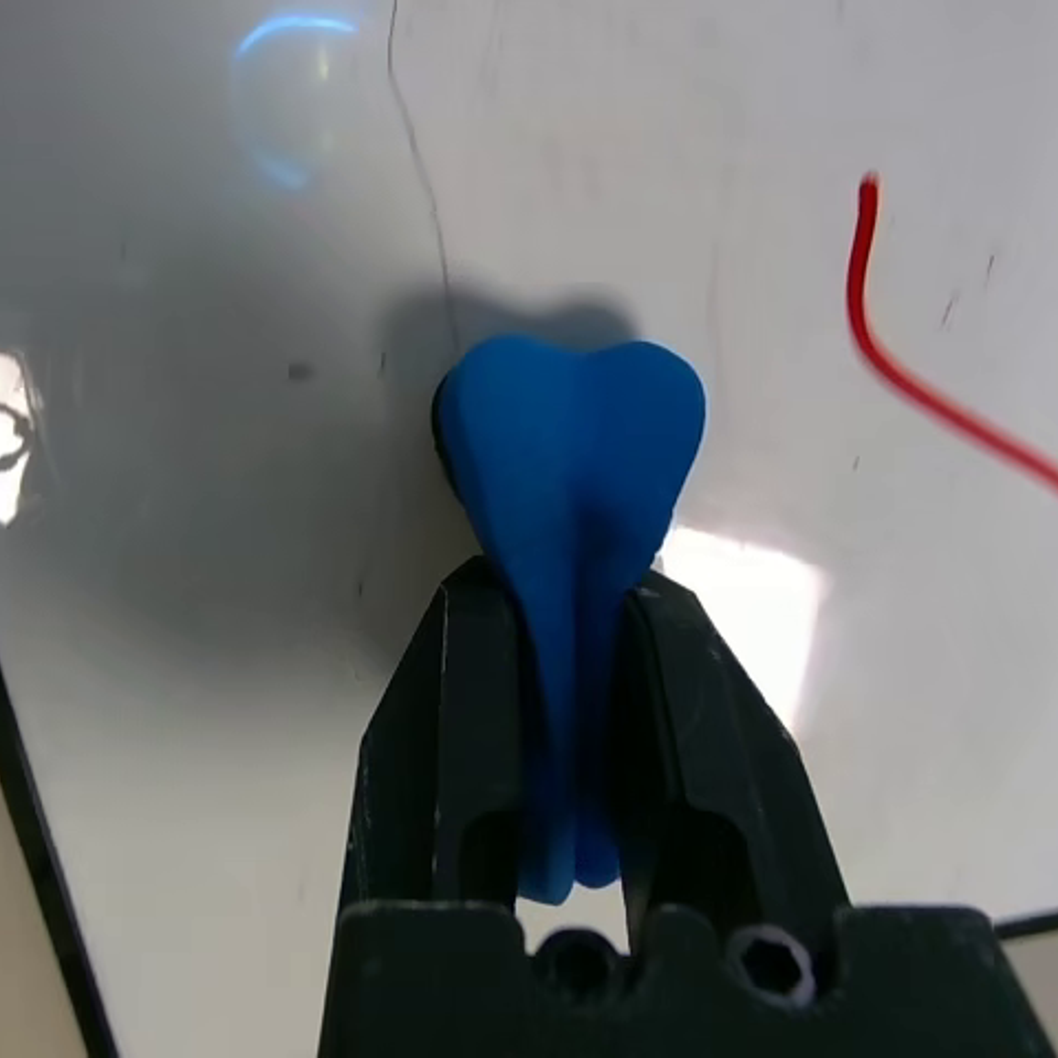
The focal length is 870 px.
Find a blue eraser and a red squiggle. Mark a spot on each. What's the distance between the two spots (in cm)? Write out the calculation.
Blue eraser: pixel (569, 474), depth ≈ 10.7 cm
Red squiggle: pixel (922, 393), depth ≈ 12.9 cm
Difference across the image ≈ 5.6 cm
Depth difference = 12.9 − 10.7 = 2.2 cm
Distance = √(difference across the image² + depth difference²) = √(5.6² + 2.2²) = 6.0 cm
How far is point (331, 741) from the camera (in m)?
0.132
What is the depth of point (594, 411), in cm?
10.7
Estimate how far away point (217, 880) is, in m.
0.136
